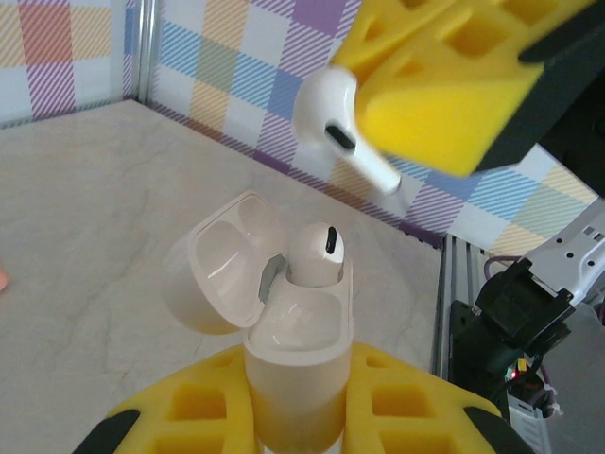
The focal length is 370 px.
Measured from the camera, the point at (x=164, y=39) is 77.9 centimeters away.
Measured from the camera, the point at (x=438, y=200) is 72.8 centimeters away.
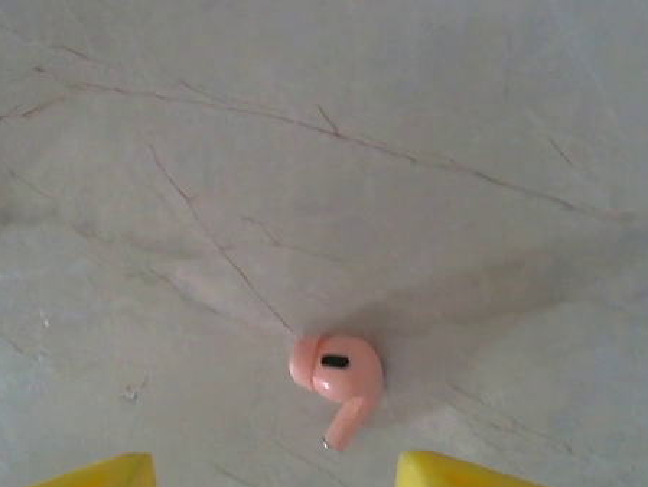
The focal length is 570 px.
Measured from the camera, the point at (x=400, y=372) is 13.8 centimeters away.
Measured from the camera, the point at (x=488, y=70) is 11.7 centimeters away.
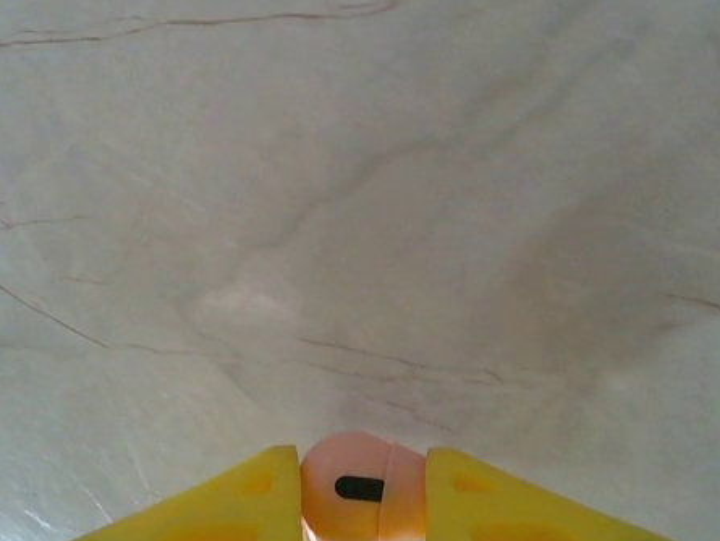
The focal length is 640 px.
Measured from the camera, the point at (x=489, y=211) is 8.6 centimeters away.
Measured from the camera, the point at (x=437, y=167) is 8.5 centimeters away.
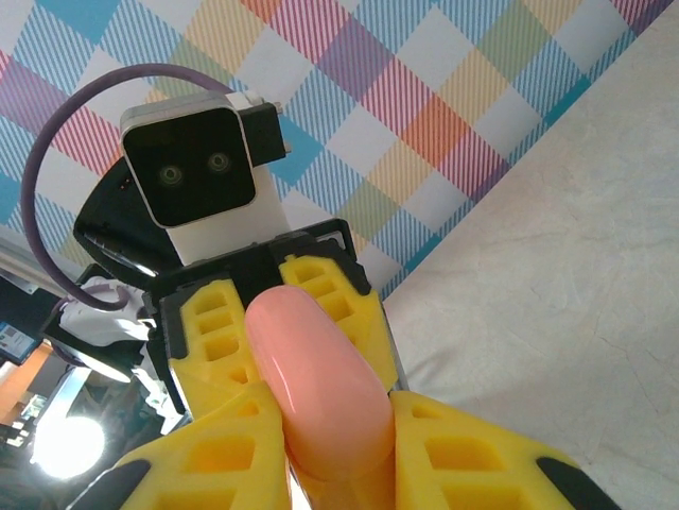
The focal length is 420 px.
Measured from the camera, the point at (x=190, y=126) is 14.4 centimeters away.
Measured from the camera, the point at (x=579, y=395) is 38.1 centimeters away.
